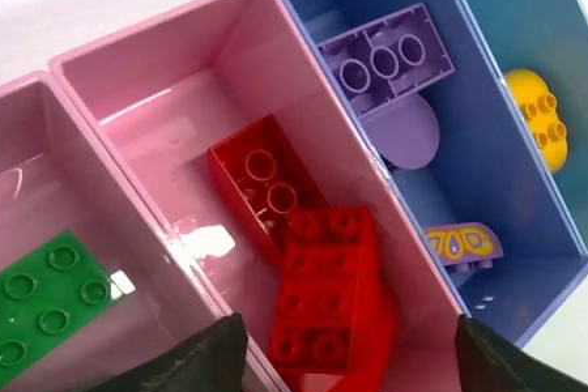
Which side edge of the image, right or left, would the narrow pink bin at <158, 88> reach if pushed sideways along the longest route out? Format: JSON
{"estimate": "right"}

For someone looking through this camera's viewfinder, is the wide pink bin at <1, 166> on their left or right? Format: JSON
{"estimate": "left"}

